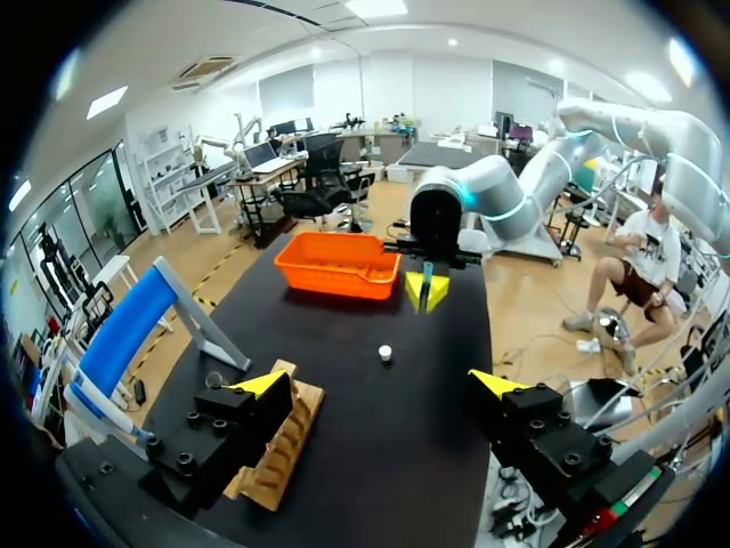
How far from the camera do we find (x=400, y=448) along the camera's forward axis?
31.9 centimetres

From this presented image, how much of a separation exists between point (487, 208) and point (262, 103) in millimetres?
6390

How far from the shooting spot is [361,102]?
392.9cm

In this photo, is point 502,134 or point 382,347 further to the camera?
point 502,134

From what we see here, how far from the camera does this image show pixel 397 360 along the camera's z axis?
44.6cm

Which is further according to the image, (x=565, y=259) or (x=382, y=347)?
(x=565, y=259)

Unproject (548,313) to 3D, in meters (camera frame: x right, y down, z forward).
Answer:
(1.259, 0.203, 1.464)

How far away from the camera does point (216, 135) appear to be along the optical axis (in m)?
3.527

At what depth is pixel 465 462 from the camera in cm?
28.7

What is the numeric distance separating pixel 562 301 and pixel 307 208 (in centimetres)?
213.9

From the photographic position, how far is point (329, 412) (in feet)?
1.213

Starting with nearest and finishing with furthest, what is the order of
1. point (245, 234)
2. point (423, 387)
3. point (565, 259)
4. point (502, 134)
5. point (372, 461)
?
point (372, 461), point (423, 387), point (565, 259), point (245, 234), point (502, 134)

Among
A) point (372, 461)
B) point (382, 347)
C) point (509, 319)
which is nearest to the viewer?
point (372, 461)

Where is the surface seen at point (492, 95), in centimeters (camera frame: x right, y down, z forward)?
(222.7, -370.0, 321.8)

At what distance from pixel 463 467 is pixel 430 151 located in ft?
7.540

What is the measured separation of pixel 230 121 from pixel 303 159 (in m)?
3.926

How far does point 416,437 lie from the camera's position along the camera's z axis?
0.331 meters

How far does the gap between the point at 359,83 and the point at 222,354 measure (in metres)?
5.331

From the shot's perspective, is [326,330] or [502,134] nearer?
[326,330]

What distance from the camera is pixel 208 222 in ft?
9.672

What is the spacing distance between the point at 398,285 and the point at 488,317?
23.2cm

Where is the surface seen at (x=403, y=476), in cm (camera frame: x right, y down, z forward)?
(3.9, 28.8, 28.2)

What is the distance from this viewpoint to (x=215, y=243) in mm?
2431
